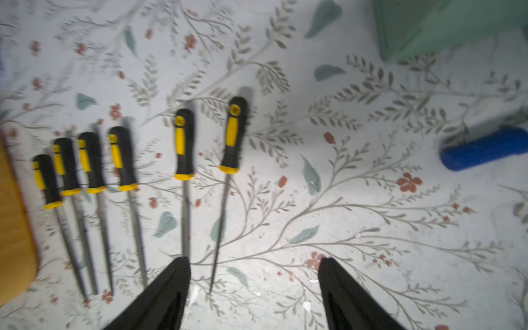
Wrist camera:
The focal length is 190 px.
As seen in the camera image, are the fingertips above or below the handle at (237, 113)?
In the camera image, the fingertips are below the handle at (237, 113).

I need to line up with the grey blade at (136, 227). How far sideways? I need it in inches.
5 in left to line up with the grey blade at (136, 227).

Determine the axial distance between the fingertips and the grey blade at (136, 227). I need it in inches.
About 3 in, forward only.

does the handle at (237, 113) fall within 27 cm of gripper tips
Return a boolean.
True

